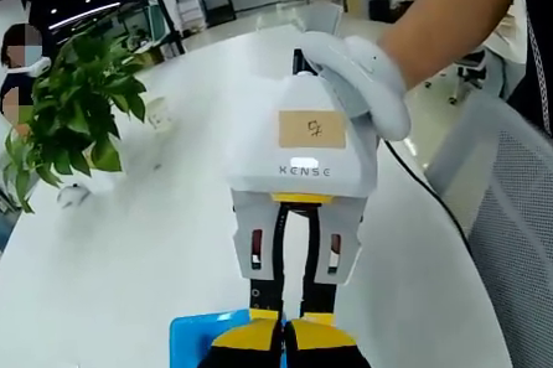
Query: To get to the tan label in this view, which way must the leafy potted plant slide, left or right?
Result: Right
Query: Would you say the leafy potted plant is closer to the viewer than the tan label, or farther from the viewer?
Result: Farther
